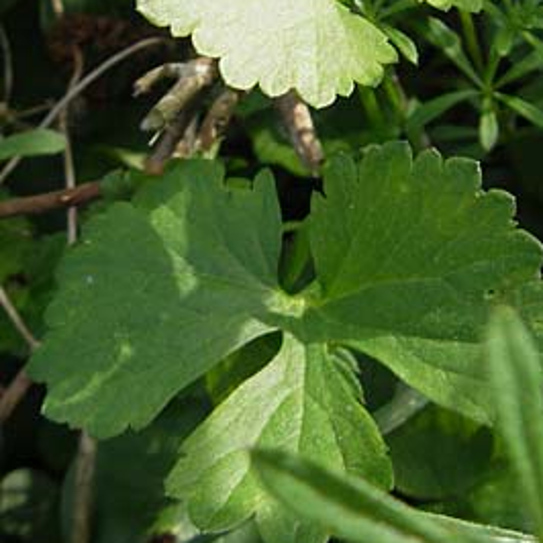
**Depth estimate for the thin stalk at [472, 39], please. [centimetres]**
Around 31.6 cm.

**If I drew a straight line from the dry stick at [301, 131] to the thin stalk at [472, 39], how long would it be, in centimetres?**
Approximately 3.0 cm.

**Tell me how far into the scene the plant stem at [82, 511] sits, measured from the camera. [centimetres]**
About 32.2 cm from the camera.

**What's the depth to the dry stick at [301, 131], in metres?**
The camera is 0.315 m from the dry stick at [301, 131].

